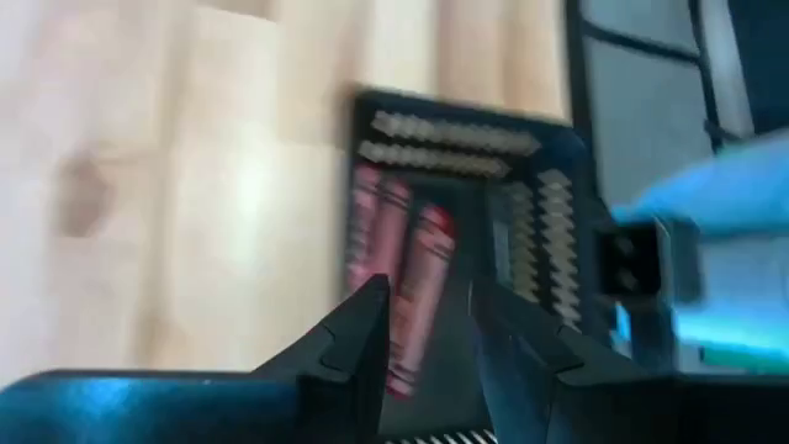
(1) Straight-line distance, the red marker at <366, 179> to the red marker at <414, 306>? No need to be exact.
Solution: 64 millimeters
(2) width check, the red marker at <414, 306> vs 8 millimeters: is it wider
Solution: yes
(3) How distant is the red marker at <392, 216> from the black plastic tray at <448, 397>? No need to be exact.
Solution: Estimated: 93 millimeters.
